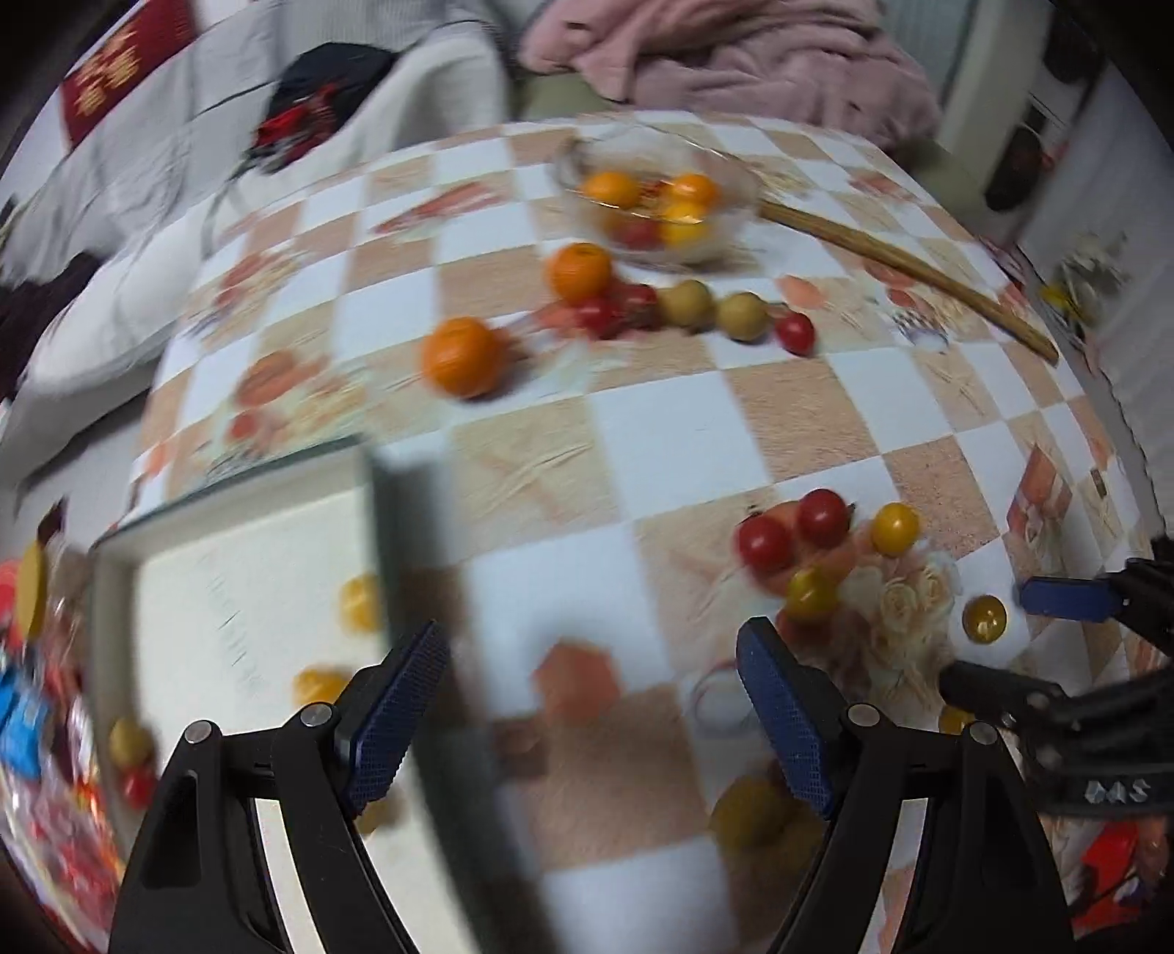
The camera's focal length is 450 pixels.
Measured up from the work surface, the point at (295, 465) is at 29 millimeters.
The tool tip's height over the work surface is 35 millimeters.
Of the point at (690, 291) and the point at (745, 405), the point at (690, 291) is higher.
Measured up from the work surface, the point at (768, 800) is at 19 millimeters.
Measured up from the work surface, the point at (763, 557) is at 16 millimeters.
